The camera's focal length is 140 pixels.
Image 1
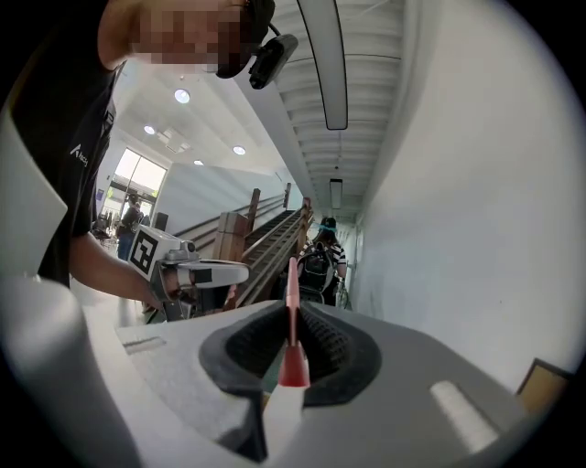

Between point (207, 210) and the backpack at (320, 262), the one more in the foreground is the backpack at (320, 262).
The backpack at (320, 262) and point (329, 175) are 6.5 ft apart.
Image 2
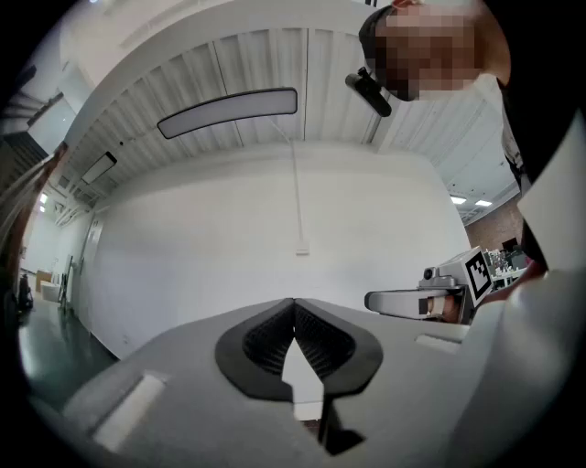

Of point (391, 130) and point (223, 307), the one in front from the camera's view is point (223, 307).
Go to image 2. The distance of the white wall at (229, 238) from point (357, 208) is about 3.5 ft.
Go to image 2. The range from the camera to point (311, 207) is 3.7 ft.
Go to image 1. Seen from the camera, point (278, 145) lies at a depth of 5.6 ft.
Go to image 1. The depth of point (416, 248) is 2.4 ft.
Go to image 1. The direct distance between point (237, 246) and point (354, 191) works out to 9.6 ft.
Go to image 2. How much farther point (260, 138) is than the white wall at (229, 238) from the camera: 1.4 ft.
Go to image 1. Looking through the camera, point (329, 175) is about 8.4 ft away.
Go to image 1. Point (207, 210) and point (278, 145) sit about 5.7 ft from each other.
